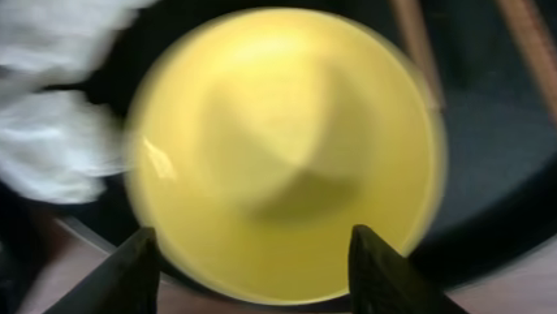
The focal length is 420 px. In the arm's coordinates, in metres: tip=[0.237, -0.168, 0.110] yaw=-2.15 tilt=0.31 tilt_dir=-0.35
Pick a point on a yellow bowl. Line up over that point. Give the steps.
Yellow bowl: at (289, 136)
Where the gripper would land: (272, 131)
Offset right in the picture ≈ 0.008 m
Offset up in the picture ≈ -0.002 m
Picture right, in the arm's axes = (cos(yaw), sin(yaw)) = (cos(-2.15), sin(-2.15)) = (-0.547, -0.837)
Picture up, in the arm's axes = (-sin(yaw), cos(yaw)) = (0.837, -0.547)
Move = offset right · picture right + offset up · picture up = 0.008 · (-0.547, -0.837) + (-0.002) · (0.837, -0.547) = (-0.006, -0.006) m
Goal = tip + move = (0.237, -0.168) + (-0.006, -0.006) = (0.231, -0.174) m
Length of the move = √((-0.006)² + (-0.006)²) = 0.008 m
Already lined up (within 0.02 m)? 0.008 < 0.02, so yes
